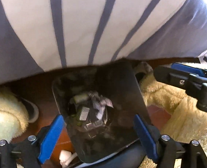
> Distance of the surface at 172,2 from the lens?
Close to 9.5cm.
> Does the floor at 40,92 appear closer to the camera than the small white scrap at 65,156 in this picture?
No.
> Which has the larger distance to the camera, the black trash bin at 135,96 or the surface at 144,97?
The surface at 144,97, I'd say.
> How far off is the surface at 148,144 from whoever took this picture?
Close to 7.3cm.
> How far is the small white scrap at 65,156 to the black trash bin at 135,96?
It comes to 33.4cm.
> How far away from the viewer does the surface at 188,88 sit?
Close to 8.8cm.
